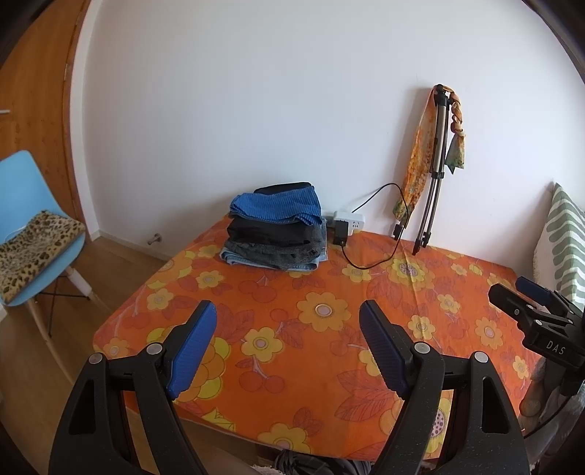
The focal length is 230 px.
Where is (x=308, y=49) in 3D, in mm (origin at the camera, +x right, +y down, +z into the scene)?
(62, -565, 478)

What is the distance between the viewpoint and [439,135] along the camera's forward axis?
1.468ft

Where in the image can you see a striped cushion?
(561, 238)

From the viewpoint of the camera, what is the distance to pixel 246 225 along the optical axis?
0.48m

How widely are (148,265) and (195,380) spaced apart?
984 mm

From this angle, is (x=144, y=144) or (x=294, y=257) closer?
(x=294, y=257)

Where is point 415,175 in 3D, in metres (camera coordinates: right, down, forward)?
(0.373, -0.191, 0.551)

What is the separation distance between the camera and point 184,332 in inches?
3.21

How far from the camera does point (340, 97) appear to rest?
1.760ft

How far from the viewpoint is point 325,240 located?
614 millimetres

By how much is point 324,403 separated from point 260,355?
127mm

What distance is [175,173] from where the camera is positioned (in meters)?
0.83

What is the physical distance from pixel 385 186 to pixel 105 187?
1.51 metres

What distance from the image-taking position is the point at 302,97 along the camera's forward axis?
566 mm

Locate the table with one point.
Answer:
(366, 351)

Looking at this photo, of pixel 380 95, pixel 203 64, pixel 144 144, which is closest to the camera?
pixel 380 95

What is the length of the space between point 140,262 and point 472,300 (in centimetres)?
144.8

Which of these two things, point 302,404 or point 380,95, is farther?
point 380,95

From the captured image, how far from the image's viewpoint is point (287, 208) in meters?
0.52
